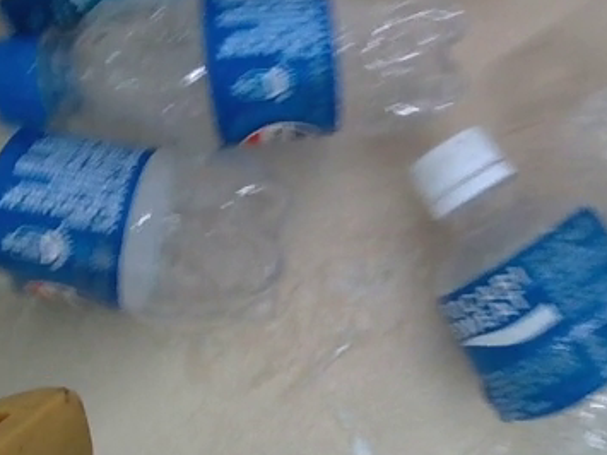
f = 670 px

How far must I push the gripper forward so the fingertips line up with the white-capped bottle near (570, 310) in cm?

8.7

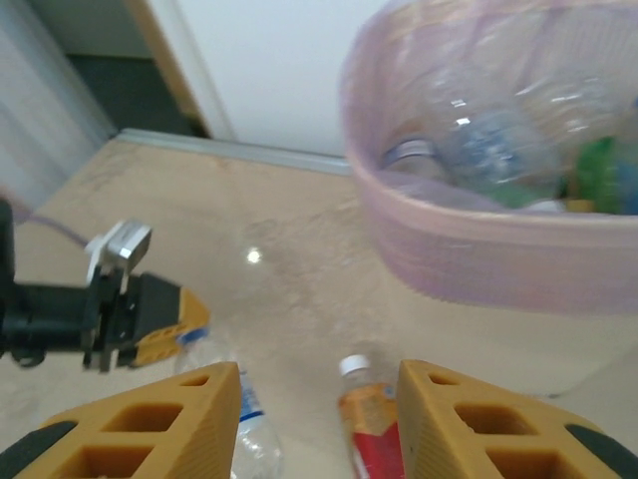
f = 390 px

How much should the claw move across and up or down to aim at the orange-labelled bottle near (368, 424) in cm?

right 4.4, down 23.9

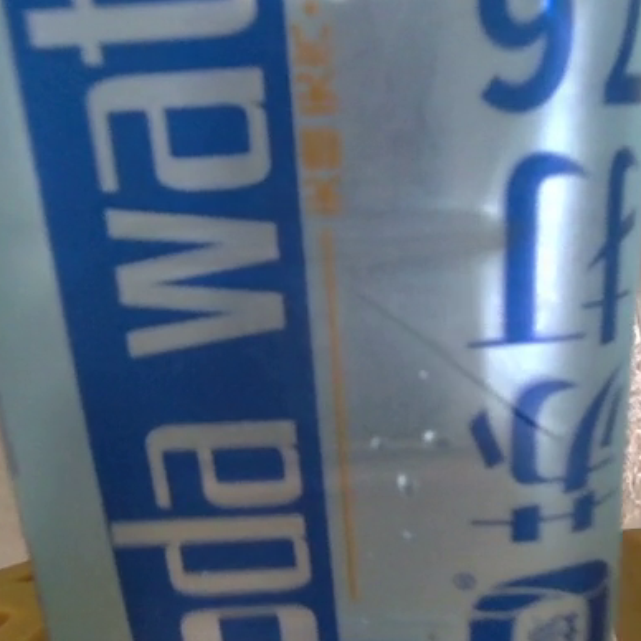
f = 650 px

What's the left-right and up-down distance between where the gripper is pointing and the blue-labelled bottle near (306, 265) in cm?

left 0.5, up 5.5

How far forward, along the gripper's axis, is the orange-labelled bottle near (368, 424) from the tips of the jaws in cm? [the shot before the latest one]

17.3

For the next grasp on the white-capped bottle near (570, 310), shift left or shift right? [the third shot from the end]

right

